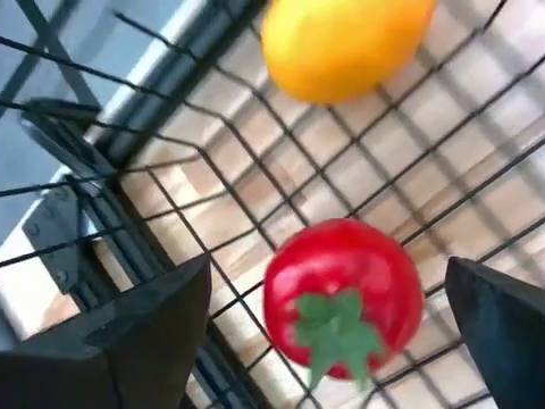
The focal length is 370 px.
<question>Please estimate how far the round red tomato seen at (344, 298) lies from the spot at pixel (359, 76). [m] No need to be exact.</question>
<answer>About 0.09 metres, straight-line.</answer>
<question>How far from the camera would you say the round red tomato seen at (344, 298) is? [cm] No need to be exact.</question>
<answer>Approximately 14 centimetres.</answer>
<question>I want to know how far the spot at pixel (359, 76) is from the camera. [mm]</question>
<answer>The depth is 145 millimetres.</answer>
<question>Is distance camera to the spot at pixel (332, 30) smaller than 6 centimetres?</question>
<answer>No.</answer>
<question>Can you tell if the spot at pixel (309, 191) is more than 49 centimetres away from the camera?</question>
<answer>No.</answer>
